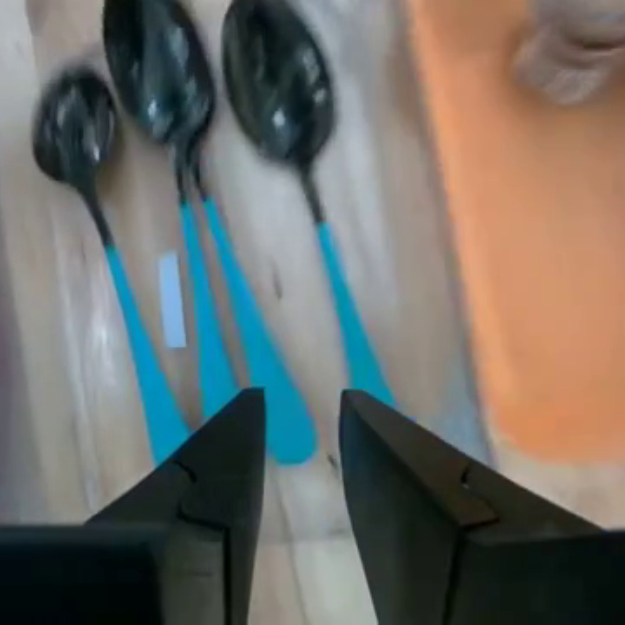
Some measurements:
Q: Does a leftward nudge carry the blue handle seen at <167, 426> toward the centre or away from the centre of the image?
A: Away from the centre.
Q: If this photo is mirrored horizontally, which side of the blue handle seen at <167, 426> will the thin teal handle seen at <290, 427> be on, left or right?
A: Left.
